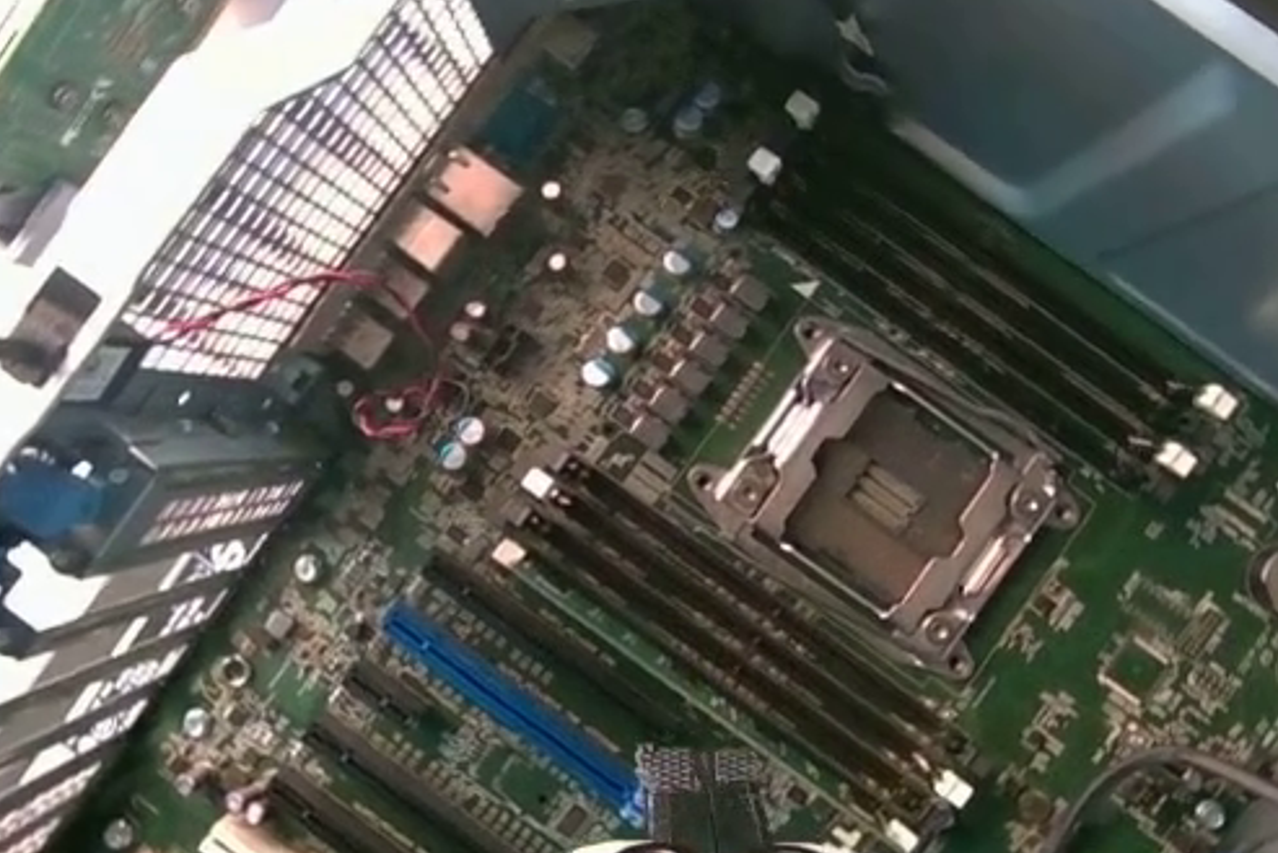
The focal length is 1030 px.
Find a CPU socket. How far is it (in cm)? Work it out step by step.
Location: (890, 493)
Edges: (774, 415), (1006, 571)
Apparent span = √((1006 - 774)² + (571 - 415)²) = 280 px
Actual span ≈ 8.4 cm
Distance from the camera = focal length · actual span / apparent span = 1030 · 8.4 / 280 = 30.9 cm
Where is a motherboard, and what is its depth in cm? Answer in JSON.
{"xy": [755, 449], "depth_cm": 31.1}
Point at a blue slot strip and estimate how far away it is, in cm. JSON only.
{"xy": [444, 657], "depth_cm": 30.3}
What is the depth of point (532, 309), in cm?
31.8
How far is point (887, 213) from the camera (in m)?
0.314
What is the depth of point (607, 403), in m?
0.316
